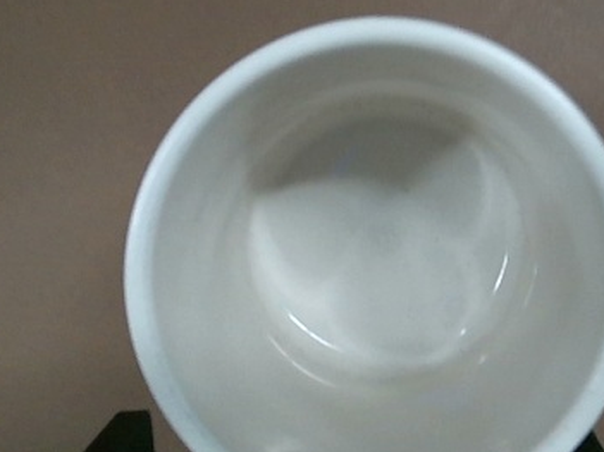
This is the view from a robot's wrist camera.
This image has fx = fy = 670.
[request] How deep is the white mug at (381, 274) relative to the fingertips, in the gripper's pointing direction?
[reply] 2.7 centimetres more.
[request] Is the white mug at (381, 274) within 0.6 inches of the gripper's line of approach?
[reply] No.
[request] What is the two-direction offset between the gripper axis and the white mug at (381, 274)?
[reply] It's 0.7 centimetres right and 2.9 centimetres up in the gripper's frame.
